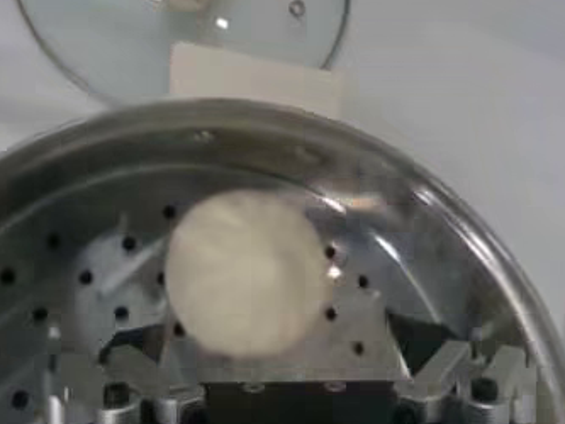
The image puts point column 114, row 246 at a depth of 25.9 cm.
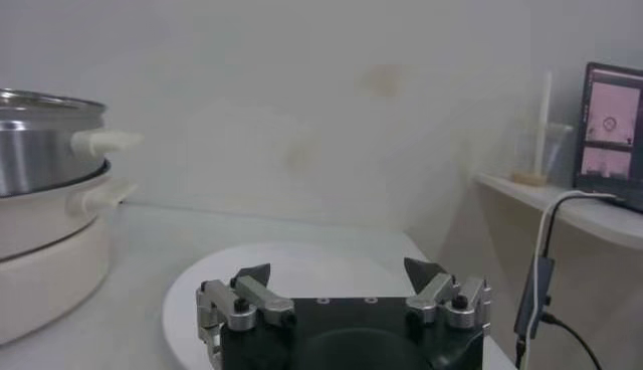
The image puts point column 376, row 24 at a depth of 65.1 cm.
